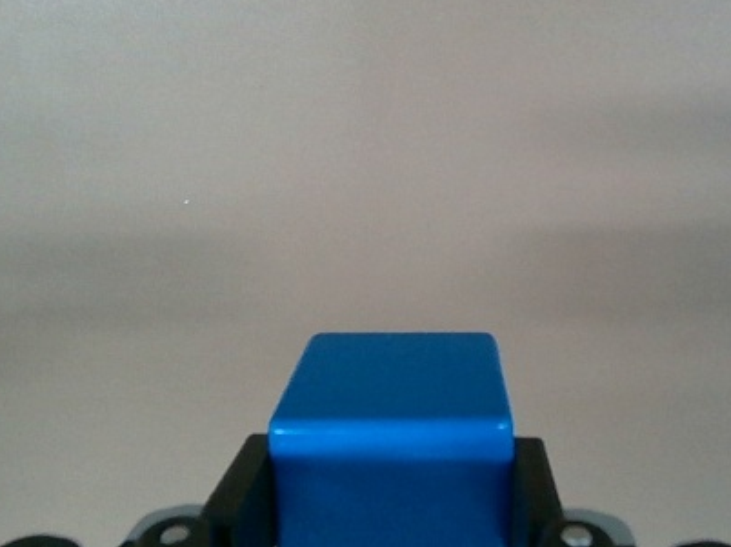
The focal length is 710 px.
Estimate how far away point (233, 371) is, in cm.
46.7
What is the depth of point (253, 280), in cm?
45.0
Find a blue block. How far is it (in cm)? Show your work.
Position in the image: (393, 482)
Edges: (275, 482), (511, 482)
Apparent size = 511 - 275 = 236 px
Physical size ≈ 4.7 cm
Depth = focal length · physical size / apparent size = 710 · 4.7 / 236 = 14.1 cm
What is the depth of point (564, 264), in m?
0.448
